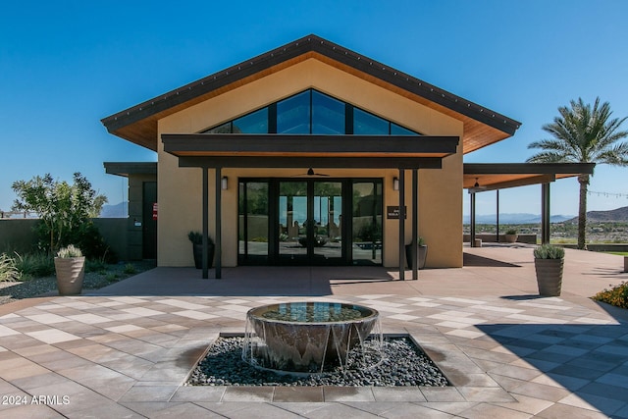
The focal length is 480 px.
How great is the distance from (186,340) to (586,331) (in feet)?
18.1

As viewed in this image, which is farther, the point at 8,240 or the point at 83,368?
the point at 8,240

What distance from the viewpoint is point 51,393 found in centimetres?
438

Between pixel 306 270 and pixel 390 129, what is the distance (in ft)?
15.3

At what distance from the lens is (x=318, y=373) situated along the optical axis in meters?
5.07

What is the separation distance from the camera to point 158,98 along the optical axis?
1289 cm

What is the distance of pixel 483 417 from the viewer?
3.90 meters

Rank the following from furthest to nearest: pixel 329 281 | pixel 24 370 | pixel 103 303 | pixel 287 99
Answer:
pixel 287 99
pixel 329 281
pixel 103 303
pixel 24 370

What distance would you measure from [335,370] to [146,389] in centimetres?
191

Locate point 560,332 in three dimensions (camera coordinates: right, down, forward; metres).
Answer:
(3.46, 1.72, 6.78)

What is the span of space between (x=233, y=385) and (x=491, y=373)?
2650 mm

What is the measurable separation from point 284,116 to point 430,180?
464 cm

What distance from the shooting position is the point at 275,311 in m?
6.15

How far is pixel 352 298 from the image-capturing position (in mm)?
9383

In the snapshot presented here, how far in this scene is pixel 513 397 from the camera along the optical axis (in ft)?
14.2

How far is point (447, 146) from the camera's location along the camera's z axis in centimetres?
1067

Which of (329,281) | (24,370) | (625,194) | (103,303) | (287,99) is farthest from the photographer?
(625,194)

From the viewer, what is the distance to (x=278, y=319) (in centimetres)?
552

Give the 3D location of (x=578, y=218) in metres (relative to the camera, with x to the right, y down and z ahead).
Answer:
(14.08, 0.47, 25.78)

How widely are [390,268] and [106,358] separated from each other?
966 cm

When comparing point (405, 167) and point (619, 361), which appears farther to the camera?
point (405, 167)

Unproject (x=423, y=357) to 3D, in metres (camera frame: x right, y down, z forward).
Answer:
(1.25, 1.70, 5.55)

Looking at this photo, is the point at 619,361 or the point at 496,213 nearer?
the point at 619,361
